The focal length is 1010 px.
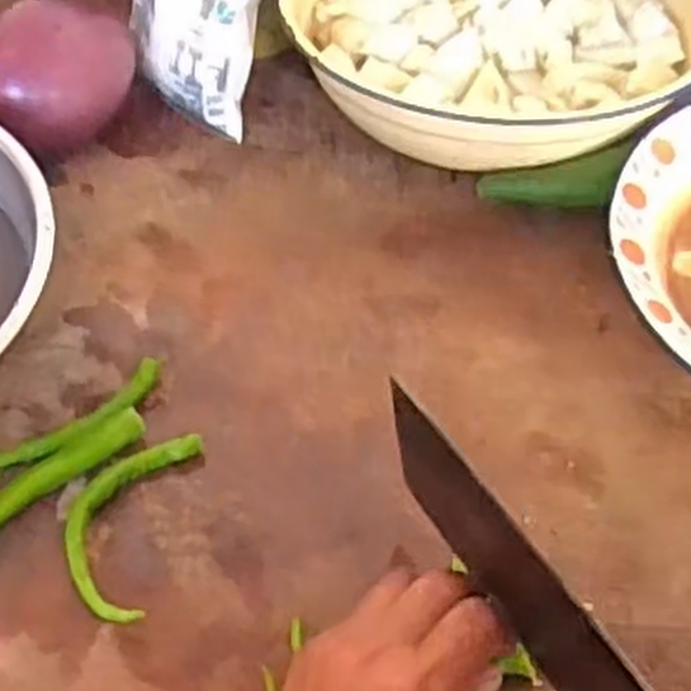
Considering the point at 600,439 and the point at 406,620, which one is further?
the point at 600,439

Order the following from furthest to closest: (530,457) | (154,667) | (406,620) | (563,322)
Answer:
(563,322), (530,457), (154,667), (406,620)

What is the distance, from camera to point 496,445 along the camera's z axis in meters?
0.49

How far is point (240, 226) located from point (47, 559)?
8.74 inches

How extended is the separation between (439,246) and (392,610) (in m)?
0.25

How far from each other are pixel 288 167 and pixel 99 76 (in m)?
0.12

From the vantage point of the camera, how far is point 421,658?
360mm

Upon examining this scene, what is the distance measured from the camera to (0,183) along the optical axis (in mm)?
544

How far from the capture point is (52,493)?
1.545 ft

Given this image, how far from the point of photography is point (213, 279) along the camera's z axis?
0.56m

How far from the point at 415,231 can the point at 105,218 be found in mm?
177

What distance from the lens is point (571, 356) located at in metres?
0.53

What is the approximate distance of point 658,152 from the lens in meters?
0.55

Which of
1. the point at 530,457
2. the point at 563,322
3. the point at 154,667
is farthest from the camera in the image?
the point at 563,322

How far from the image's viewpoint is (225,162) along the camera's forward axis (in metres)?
0.60

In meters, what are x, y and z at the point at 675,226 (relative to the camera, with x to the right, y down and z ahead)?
(0.173, -0.063, 0.553)

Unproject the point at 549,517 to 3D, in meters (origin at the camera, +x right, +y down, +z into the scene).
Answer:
(0.093, 0.079, 0.471)

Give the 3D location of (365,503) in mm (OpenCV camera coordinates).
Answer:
(9, 75, 478)

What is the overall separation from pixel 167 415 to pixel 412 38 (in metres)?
0.27

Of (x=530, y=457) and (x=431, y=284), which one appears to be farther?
(x=431, y=284)

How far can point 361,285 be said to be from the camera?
1.815ft

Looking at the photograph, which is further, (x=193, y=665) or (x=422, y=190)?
(x=422, y=190)

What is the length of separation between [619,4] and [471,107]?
124 millimetres
